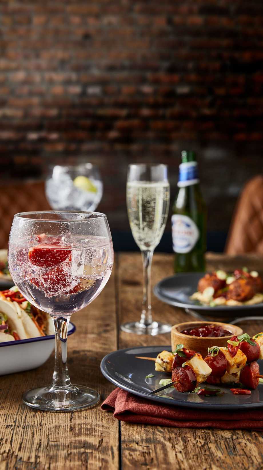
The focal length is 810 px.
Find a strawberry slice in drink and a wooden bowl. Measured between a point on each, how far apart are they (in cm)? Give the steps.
Strawberry slice in drink: pixel (48, 255), depth ~ 82.6 cm
Wooden bowl: pixel (198, 340), depth ~ 89.6 cm
Gap across the image ~ 18.5 cm
Depth gap = 89.6 - 82.6 = 7.0 cm
Total distance = sqrt(gap across the image**2 + depth gap**2) = sqrt(18.5**2 + 7.0**2) = 19.8 cm
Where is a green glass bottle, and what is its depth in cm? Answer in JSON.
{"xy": [189, 219], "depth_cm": 144.8}
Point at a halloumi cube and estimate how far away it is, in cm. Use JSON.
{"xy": [199, 367], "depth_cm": 83.2}
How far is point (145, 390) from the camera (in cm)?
83.0
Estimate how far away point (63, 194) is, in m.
1.569
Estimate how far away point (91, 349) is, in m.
1.051
